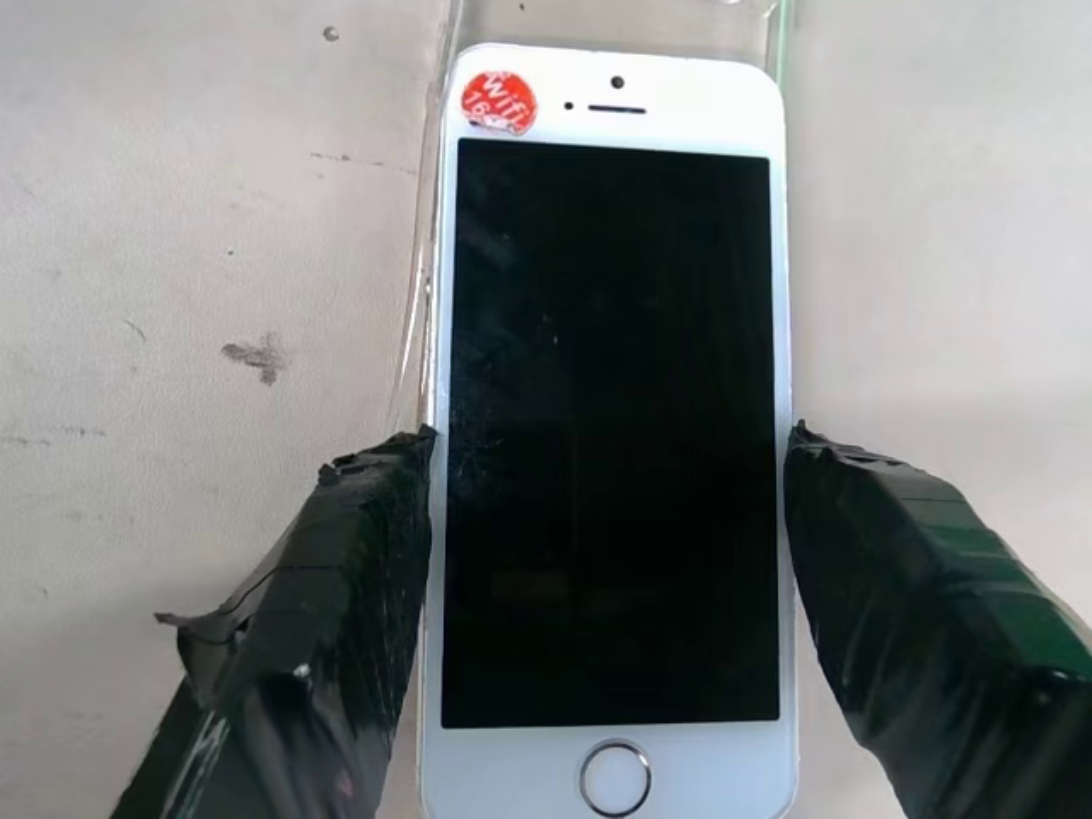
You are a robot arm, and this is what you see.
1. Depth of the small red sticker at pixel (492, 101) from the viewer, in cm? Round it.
10 centimeters
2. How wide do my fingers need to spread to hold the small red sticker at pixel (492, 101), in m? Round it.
0.01 meters
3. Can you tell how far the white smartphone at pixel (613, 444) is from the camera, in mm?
96 millimeters
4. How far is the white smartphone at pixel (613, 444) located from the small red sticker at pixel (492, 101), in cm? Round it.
5 centimeters
